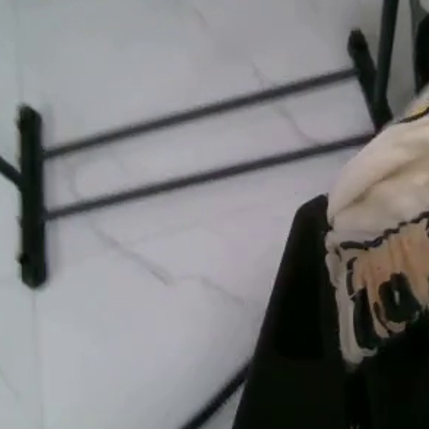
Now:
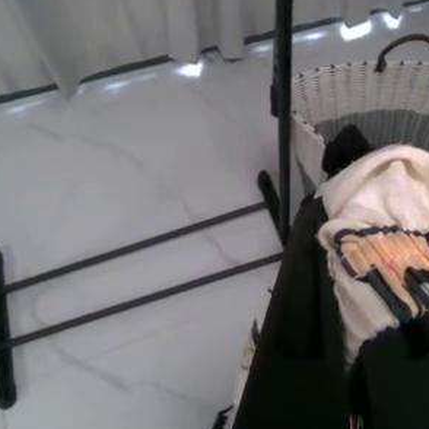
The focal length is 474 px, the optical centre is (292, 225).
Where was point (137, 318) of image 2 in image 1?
[189, 201]
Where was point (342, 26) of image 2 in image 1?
out of view
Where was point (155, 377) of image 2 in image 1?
[205, 271]
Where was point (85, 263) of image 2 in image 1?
[132, 131]
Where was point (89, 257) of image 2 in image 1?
[138, 125]
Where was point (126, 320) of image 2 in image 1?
[175, 201]
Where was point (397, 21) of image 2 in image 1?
out of view
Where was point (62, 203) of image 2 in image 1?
[110, 61]
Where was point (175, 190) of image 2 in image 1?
[244, 50]
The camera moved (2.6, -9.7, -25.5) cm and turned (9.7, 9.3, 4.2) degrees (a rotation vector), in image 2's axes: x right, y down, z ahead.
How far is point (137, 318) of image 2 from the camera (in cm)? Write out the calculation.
Same point in image 1: (189, 201)
Lens distortion: small
Corrected for the turn = (189, 201) rotated by (-9.7, -9.3, -4.2) degrees = (105, 294)
Parallax in x = 105 - 137 = -32 px
Pixels from centre = 105 - 292 = -187 px
Depth = (focal length * move right - pixels from centre * move ahead) / parallax = (474 * 2.6 - (-187) * (-25.5)) / (-32) = (1232.4 - 4768.5) / (-32) = -3536.1 / (-32) = 110.5 cm
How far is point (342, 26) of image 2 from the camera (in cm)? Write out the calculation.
Same point in image 1: out of view, so can't triangulate
Depth by eye: about 177.8 cm
